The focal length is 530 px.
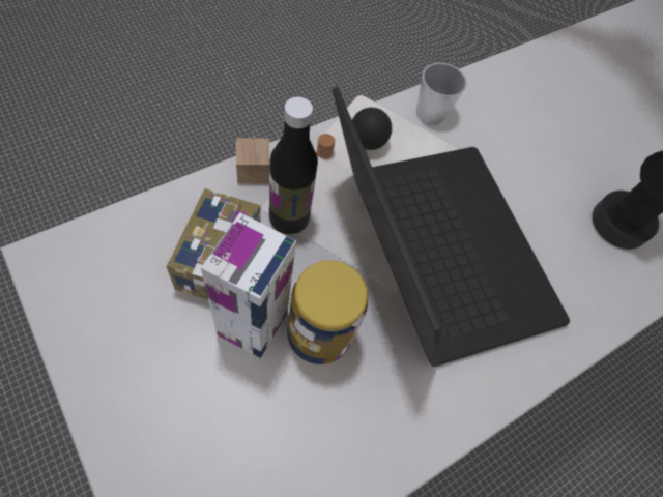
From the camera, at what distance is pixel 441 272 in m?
0.747

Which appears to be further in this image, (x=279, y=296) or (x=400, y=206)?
(x=400, y=206)

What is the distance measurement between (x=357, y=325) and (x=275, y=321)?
11.5 cm

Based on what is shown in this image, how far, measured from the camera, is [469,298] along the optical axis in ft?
2.405

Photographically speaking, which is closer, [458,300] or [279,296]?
[279,296]

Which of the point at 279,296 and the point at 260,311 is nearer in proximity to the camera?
the point at 260,311

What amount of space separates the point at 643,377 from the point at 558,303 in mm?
995

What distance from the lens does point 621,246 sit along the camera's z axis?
0.812 meters

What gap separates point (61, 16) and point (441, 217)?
1775 mm

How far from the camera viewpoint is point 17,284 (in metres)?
0.683

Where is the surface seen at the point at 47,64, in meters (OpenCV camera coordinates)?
(-0.965, -0.624, 1.786)

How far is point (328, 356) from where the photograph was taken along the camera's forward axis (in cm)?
64.5

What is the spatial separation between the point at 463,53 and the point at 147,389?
184.5cm

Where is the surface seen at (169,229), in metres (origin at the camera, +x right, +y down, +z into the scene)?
(-0.230, -0.027, 0.745)

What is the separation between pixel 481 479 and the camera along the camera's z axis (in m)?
1.327

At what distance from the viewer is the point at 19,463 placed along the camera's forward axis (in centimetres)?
122.7

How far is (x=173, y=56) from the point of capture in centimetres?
186.9
